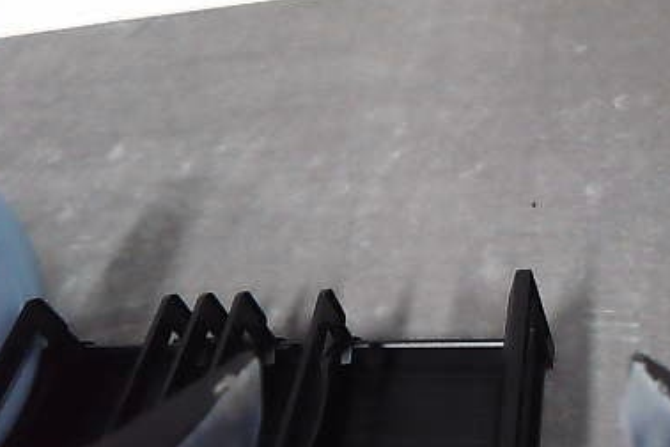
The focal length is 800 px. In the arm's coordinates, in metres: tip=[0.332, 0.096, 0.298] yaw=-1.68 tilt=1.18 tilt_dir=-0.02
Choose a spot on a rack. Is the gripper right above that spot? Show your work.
Rack: pixel (396, 435)
Spot straight below the gripper: below the image
Offset right in the image ≈ -0.084 m
Offset up in the image ≈ 0.155 m
Image right, in the arm's axes = (cos(yaw), sin(yaw)) = (cos(-1.68), sin(-1.68)) = (-0.109, -0.994)
Image up, in the arm's axes = (-sin(yaw), cos(yaw)) = (0.994, -0.109)
Move = offset right × image right + offset up × image up = -0.084 × (-0.109, -0.994) + 0.155 × (0.994, -0.109) = (0.163, 0.067) m
Goal = tip + move = (0.332, 0.096) + (0.163, 0.067) = (0.495, 0.163) m
Length of the move = √(0.163² + 0.067²) = 0.176 m
Lined up (within 0.02 m)? 0.176 ≥ 0.02, so no
